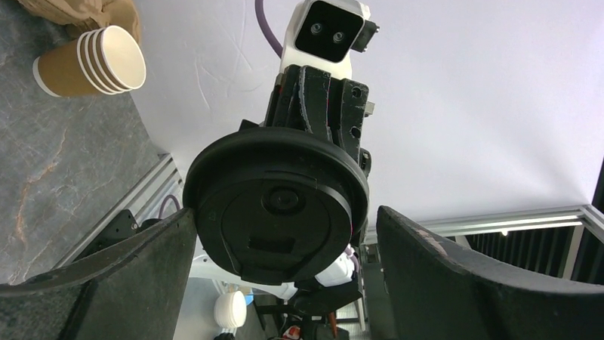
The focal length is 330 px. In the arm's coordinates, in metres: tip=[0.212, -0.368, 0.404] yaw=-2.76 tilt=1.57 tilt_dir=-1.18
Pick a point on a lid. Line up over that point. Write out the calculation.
Lid: pixel (281, 209)
Spot straight below the gripper: (284, 213)
Gap right in the picture ≈ -0.007 m
Gap up in the picture ≈ -0.003 m
Picture right, in the arm's axes = (cos(yaw), sin(yaw)) = (cos(-2.76), sin(-2.76)) = (-0.928, -0.372)
Picture up, in the arm's axes = (-sin(yaw), cos(yaw)) = (0.372, -0.928)
Move = gap right × picture right + gap up × picture up = -0.007 × (-0.928, -0.372) + (-0.003) × (0.372, -0.928) = (0.005, 0.005) m
Goal = tip + move = (0.212, -0.368) + (0.005, 0.005) = (0.217, -0.363) m
Length of the move = √(0.005² + 0.005²) = 0.007 m
Lined up before the move (within 0.02 m)? 0.007 < 0.02, so yes
